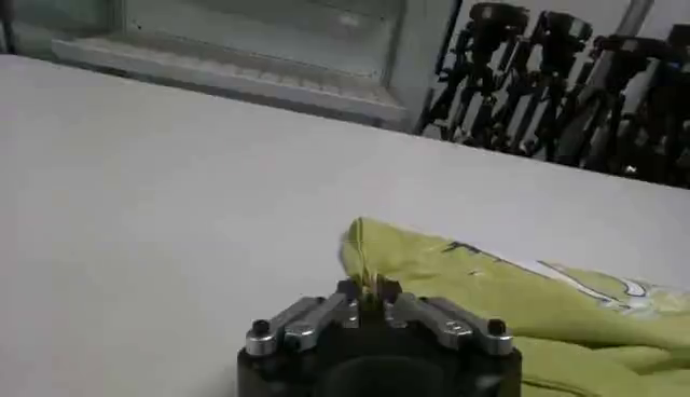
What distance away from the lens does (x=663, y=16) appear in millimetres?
1463
